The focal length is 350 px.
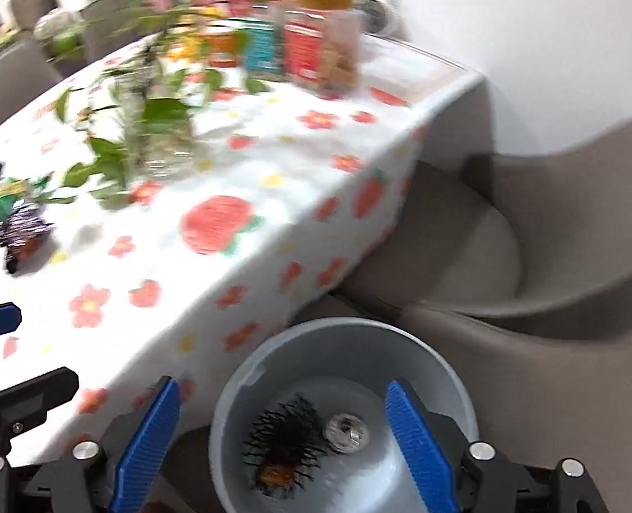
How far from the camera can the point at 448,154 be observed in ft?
2.816

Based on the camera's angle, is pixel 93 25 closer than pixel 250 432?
No

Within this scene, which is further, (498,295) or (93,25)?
(93,25)

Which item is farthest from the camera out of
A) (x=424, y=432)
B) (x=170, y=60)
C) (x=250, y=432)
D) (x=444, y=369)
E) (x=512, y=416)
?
(x=170, y=60)

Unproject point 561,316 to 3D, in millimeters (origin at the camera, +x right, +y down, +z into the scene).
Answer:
(355, 73, 398)

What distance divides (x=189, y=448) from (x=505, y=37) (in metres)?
1.000

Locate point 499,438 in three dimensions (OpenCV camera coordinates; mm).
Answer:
(248, 228, 360)

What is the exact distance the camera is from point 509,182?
2.394 feet

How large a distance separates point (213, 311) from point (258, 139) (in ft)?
0.778

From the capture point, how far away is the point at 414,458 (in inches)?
3.37

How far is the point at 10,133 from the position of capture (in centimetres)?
50.8

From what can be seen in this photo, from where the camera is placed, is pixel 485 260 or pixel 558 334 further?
pixel 485 260

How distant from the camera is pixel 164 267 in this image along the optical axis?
316 mm

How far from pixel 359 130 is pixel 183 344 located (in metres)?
0.352

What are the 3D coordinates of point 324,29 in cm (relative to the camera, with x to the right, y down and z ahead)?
(2.1, -32.1, 41.1)

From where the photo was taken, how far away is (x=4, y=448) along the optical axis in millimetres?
67

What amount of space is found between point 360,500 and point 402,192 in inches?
19.35

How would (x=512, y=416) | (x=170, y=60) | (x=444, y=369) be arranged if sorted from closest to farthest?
(x=444, y=369) → (x=512, y=416) → (x=170, y=60)

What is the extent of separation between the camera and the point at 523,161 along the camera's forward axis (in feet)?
2.278

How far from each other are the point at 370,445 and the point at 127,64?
0.561 meters

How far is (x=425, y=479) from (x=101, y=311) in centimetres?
31.8

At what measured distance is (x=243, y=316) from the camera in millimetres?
389

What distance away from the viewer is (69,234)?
0.338 metres
